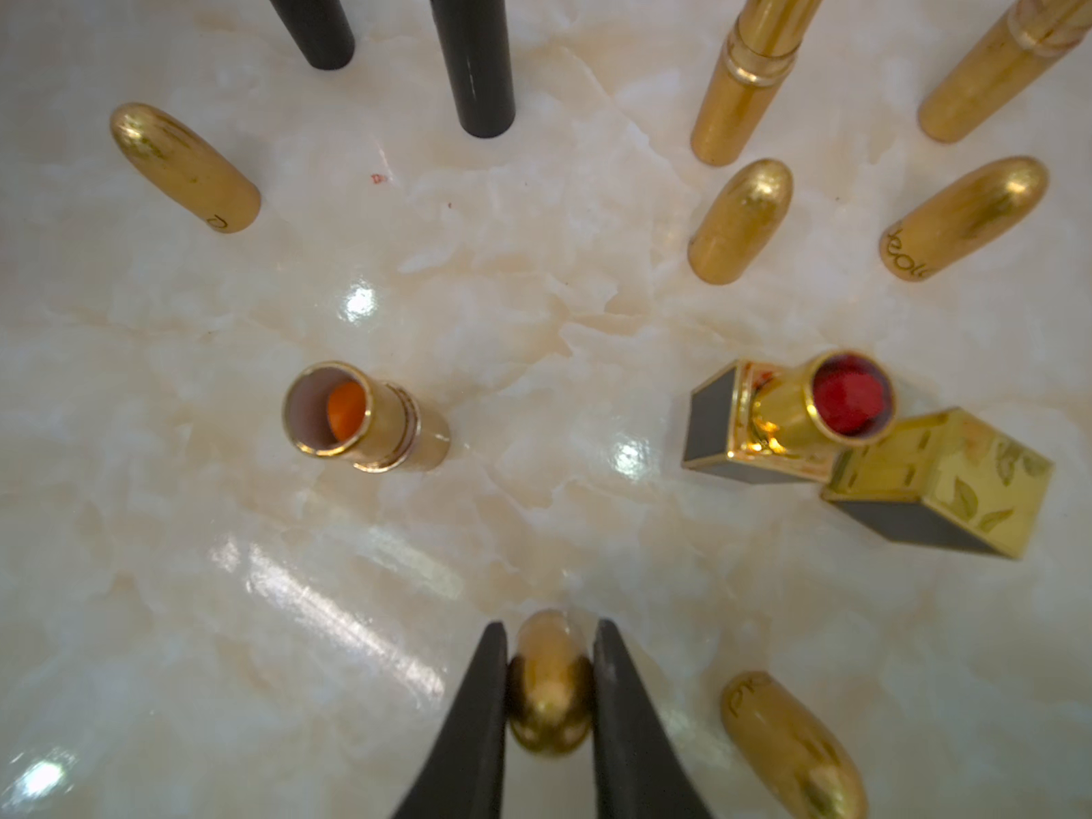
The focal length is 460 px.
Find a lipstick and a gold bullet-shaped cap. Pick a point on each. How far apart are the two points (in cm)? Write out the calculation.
Lipstick: pixel (757, 58), depth ~ 11.8 cm
Gold bullet-shaped cap: pixel (162, 146), depth ~ 12.3 cm
Offset in the image plane ~ 15.9 cm
Depth offset = 12.3 - 11.8 = 0.5 cm
Total distance = sqrt(offset in the image plane**2 + depth offset**2) = sqrt(15.9**2 + 0.5**2) = 15.9 cm
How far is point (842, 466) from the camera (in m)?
0.129
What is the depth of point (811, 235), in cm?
15.1
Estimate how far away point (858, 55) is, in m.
0.164
